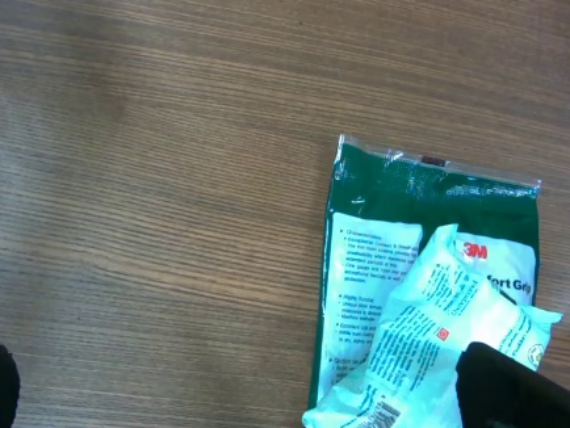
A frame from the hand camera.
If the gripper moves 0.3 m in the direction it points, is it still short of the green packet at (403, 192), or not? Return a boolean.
False
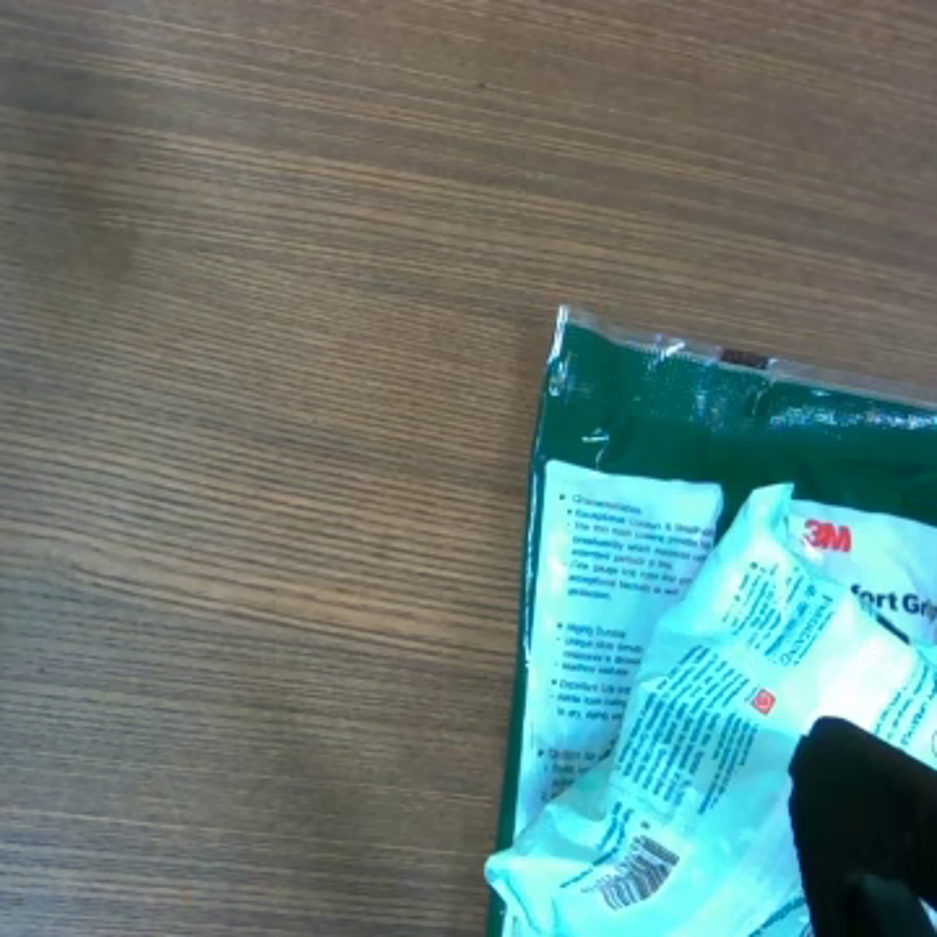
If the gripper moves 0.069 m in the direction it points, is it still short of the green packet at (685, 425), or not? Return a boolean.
True
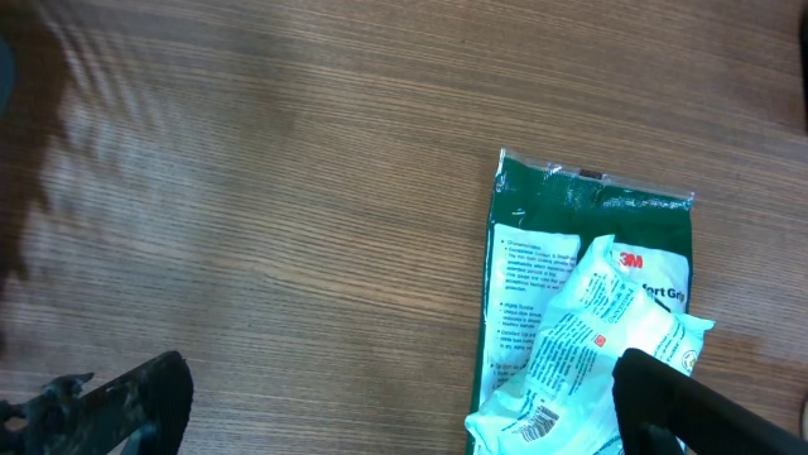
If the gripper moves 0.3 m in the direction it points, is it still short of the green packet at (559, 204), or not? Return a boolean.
False
